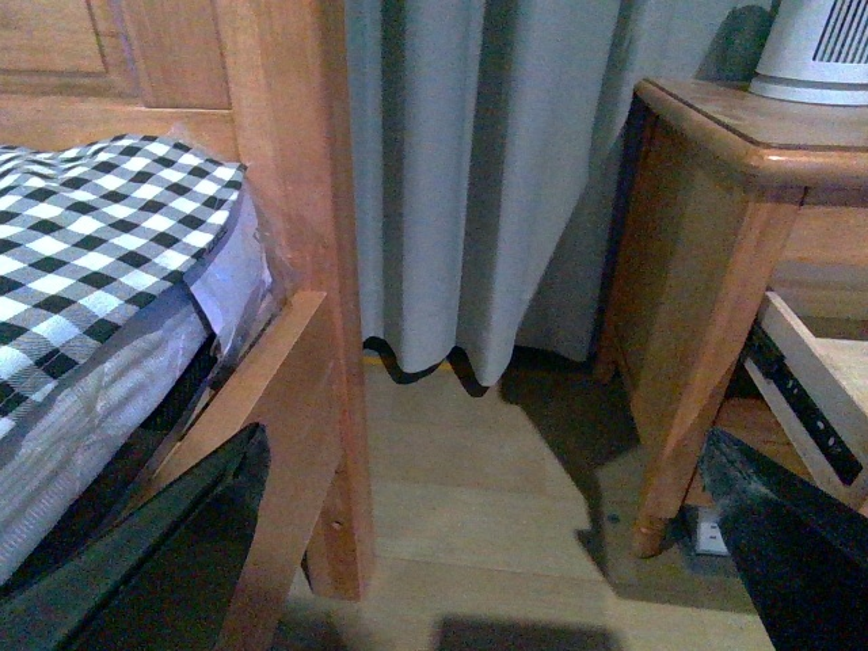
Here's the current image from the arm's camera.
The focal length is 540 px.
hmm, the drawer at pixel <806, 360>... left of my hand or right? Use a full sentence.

The drawer at pixel <806, 360> is positioned to the gripper's right.

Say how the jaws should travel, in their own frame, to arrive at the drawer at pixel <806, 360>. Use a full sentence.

The TCP reaches the drawer at pixel <806, 360> after a tool-frame translation of 26.2 cm right, 14.2 cm down and 24.9 cm forward.

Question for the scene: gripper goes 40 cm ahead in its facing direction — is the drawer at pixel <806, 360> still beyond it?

No.

